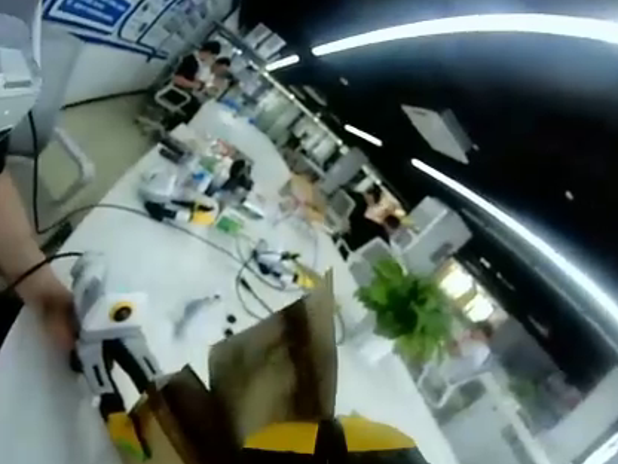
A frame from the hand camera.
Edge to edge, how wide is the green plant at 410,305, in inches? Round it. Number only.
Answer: 9
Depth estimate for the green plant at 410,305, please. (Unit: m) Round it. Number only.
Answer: 0.88
